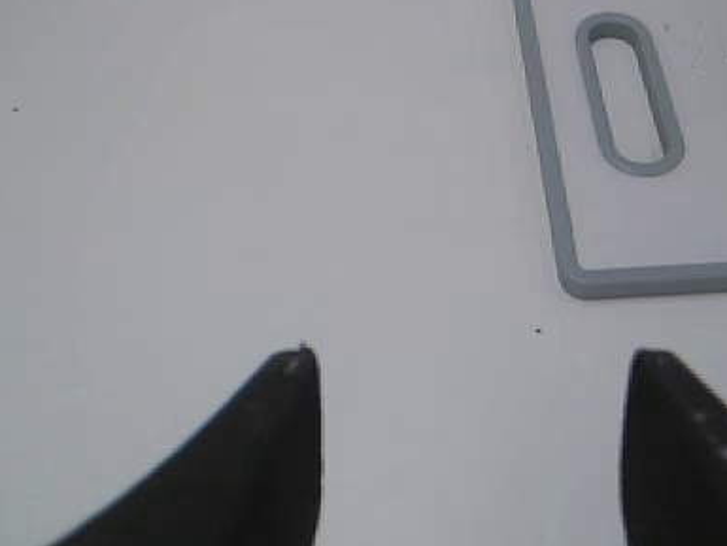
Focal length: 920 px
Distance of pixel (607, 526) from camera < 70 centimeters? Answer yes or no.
Yes

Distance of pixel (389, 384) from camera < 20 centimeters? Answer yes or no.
No

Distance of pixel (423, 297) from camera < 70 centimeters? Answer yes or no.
Yes

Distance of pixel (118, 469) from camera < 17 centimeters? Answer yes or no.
No

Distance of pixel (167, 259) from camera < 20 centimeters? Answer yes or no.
No

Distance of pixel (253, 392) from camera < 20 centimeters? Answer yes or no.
Yes

